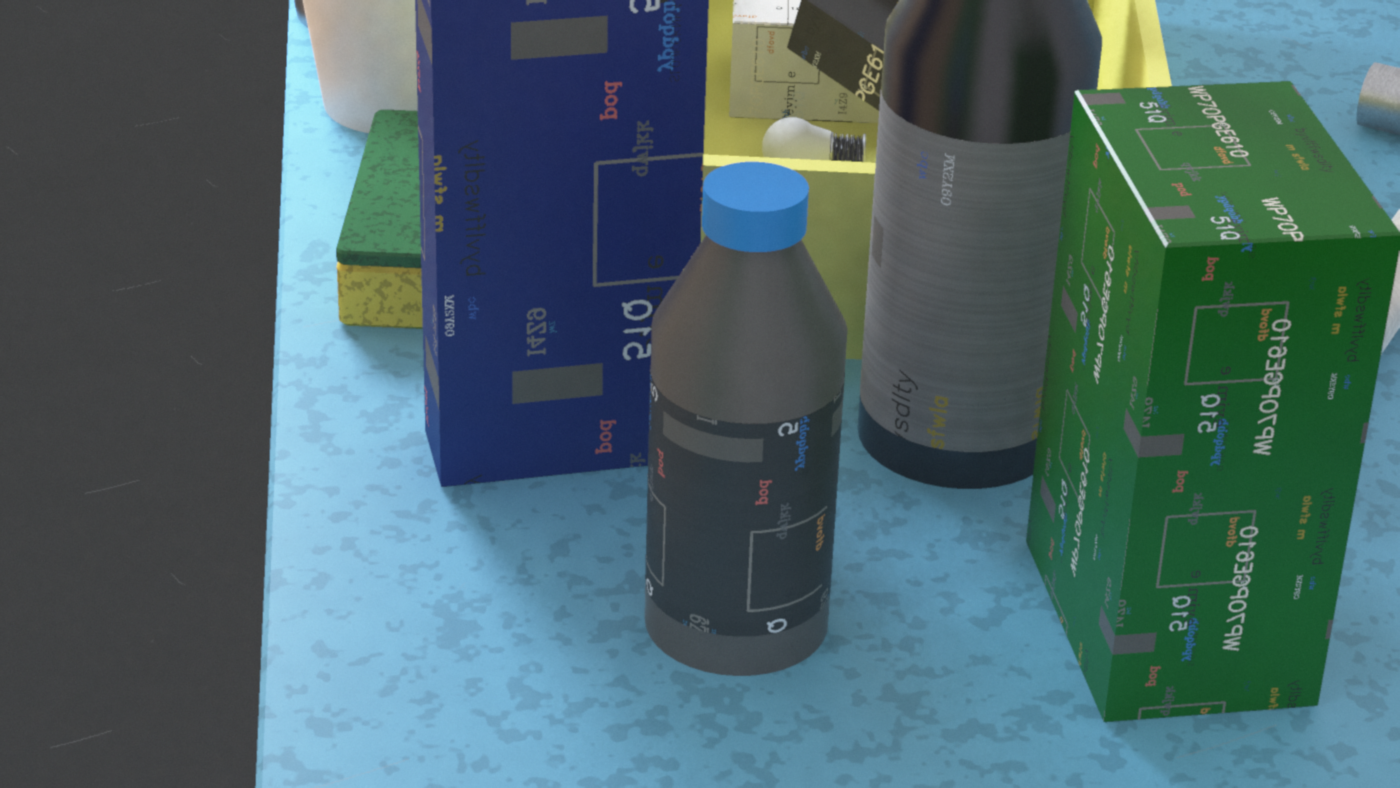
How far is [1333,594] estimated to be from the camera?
0.870 meters

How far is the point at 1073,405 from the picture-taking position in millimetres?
895

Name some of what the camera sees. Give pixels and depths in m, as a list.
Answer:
- box (1205, 395): 0.824 m

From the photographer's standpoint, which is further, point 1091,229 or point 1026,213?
point 1026,213

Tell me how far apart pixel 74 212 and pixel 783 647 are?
71.33 inches

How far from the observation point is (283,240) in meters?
1.115

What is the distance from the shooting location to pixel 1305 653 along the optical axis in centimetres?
88.0

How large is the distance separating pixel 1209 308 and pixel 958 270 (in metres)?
0.147

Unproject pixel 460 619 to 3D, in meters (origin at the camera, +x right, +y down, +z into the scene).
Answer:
(-0.074, 0.070, 0.917)

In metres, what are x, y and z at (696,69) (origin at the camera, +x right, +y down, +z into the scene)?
(-0.001, -0.101, 0.916)

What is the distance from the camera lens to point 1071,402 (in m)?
0.897

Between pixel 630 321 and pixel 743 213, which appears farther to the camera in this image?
pixel 630 321

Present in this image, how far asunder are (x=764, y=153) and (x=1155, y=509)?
1.163 ft

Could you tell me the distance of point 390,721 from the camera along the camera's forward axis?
0.874m

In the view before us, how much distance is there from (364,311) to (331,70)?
0.161 meters

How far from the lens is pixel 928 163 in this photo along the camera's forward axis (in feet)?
3.046

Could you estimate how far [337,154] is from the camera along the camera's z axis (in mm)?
1174

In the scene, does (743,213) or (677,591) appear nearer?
(743,213)
